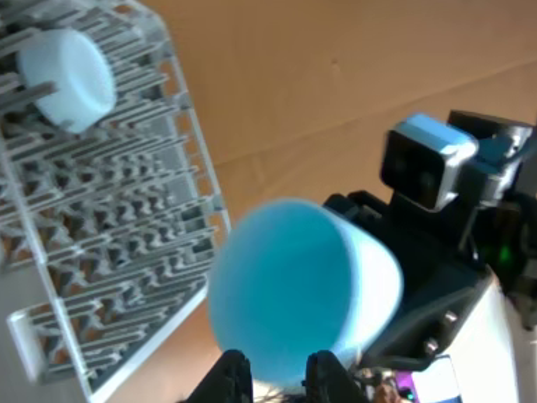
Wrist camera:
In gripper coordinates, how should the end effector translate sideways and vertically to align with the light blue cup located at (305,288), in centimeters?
1.2 centimeters right, 3.1 centimeters down
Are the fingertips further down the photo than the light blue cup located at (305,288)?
yes
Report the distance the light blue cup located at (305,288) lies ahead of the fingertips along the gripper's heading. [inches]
2.9 inches
